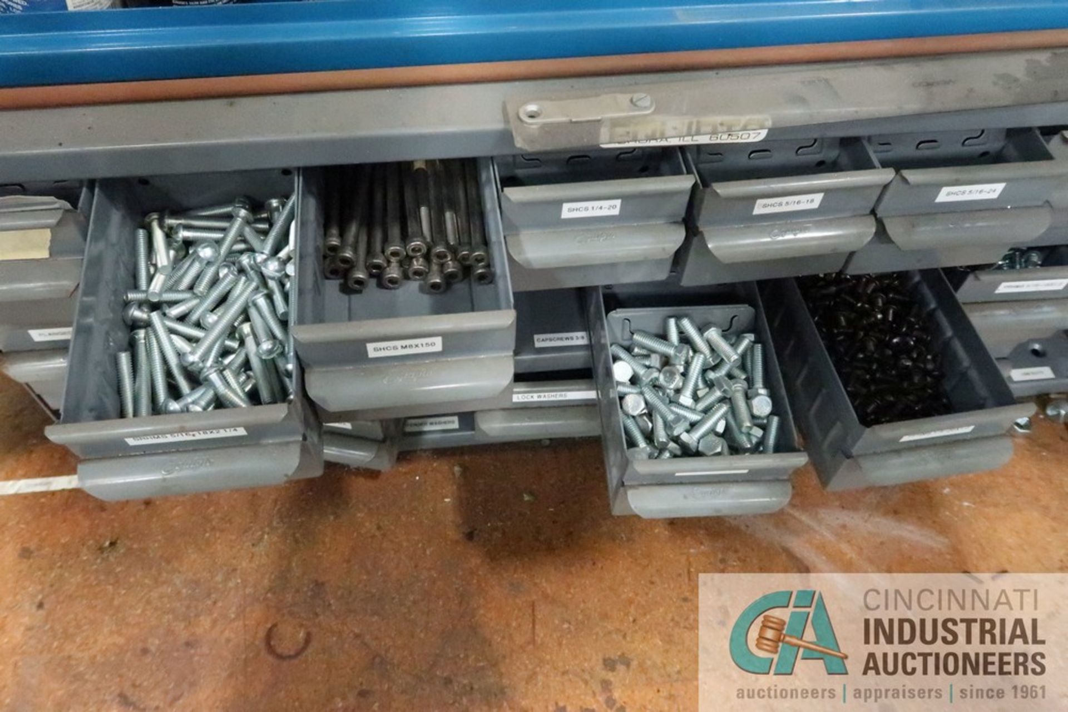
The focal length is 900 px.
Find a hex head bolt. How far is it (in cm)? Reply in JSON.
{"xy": [219, 323], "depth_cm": 55.3}
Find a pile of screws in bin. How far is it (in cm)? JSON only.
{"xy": [211, 309], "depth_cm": 57.1}
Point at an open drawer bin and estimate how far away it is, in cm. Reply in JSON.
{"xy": [167, 436], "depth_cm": 45.9}
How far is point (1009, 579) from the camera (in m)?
0.695
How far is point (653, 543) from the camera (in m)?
0.701
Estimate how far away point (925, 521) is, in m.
0.724
